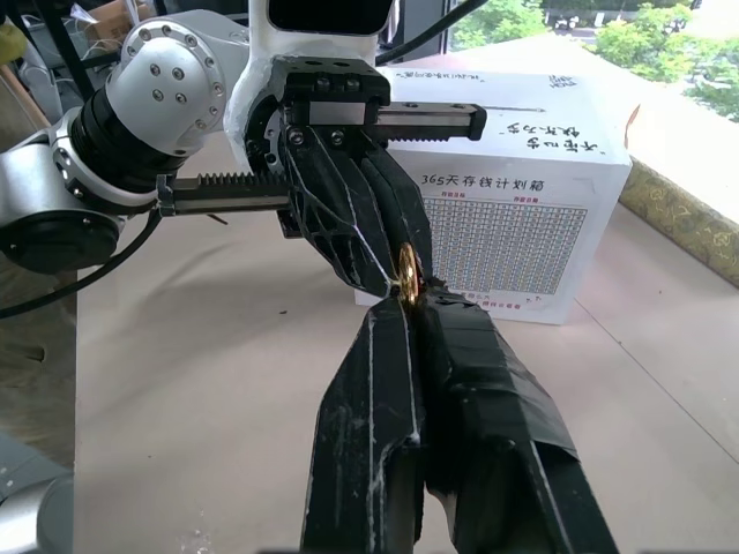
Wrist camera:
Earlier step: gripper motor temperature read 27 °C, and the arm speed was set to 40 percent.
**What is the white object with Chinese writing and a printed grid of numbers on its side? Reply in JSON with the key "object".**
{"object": "box"}

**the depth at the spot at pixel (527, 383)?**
6.4 cm

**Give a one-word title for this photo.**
Robotics

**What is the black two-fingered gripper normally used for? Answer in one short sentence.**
It is used to grasp and hold objects.

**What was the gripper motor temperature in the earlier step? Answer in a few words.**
27 °C

